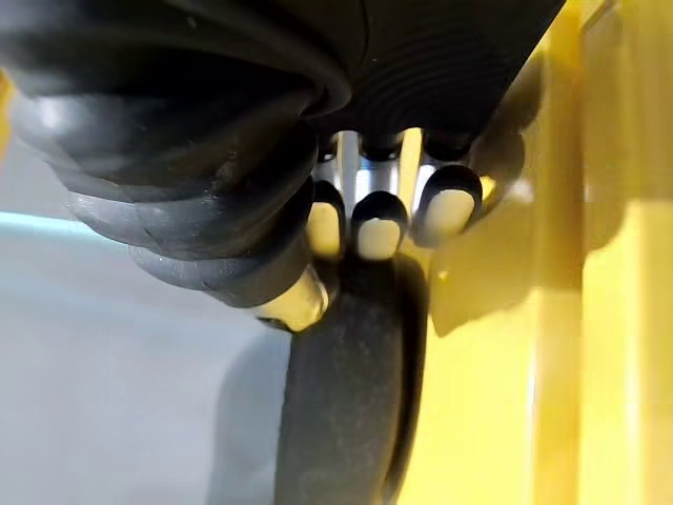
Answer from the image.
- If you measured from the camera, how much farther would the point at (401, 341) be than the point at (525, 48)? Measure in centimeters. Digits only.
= 8.2
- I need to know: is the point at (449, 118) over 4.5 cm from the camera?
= Yes
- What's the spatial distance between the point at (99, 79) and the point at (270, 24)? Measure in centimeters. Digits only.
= 2.5
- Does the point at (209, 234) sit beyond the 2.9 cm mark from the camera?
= Yes
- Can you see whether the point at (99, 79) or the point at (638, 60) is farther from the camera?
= point at (638, 60)
